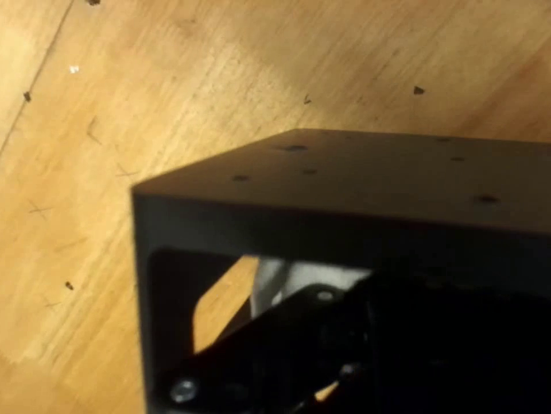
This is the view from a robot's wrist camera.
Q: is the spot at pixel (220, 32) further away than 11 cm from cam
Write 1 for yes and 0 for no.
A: 1
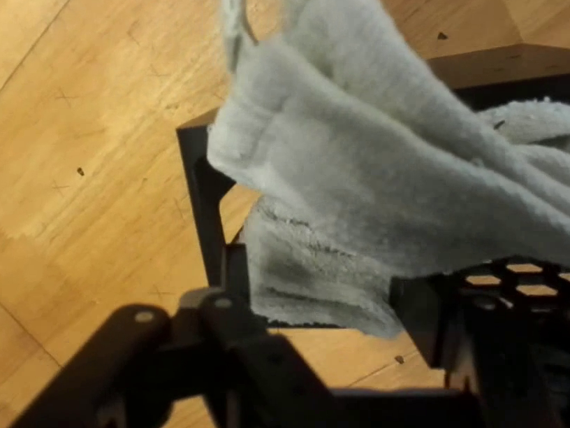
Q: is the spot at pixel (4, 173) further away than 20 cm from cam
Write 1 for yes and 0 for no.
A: 1
